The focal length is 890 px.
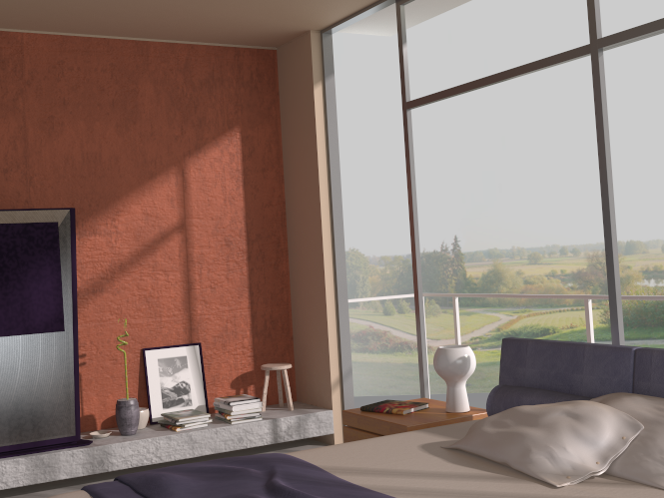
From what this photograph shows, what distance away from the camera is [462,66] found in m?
23.3

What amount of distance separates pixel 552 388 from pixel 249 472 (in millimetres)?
1550

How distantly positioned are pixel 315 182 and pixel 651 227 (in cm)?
1776

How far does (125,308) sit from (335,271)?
62.6 inches

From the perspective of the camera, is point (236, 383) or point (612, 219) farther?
point (236, 383)

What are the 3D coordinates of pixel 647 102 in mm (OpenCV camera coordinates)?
(7987, -3723, 22526)

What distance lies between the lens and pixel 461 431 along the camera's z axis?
4181 millimetres

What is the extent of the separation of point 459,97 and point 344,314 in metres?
17.5

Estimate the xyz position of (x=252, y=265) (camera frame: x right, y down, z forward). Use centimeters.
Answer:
(-64, 13, 704)

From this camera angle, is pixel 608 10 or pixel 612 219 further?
pixel 608 10

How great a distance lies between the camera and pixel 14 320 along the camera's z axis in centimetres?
569

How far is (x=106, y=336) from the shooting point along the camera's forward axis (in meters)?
6.43

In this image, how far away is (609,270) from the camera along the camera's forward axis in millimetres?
4428

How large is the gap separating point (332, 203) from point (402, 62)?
1302 millimetres

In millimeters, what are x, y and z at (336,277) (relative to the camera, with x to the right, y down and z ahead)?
(37, 218, 6719)

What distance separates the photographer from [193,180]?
6809 mm

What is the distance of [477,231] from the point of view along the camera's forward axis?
2322cm

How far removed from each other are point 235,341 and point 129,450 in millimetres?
1344

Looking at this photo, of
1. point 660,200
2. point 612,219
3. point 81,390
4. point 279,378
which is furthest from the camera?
point 660,200

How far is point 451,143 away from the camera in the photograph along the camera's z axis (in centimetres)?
2333

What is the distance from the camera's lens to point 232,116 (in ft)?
22.9

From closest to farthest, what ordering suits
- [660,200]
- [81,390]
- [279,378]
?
[81,390] → [279,378] → [660,200]
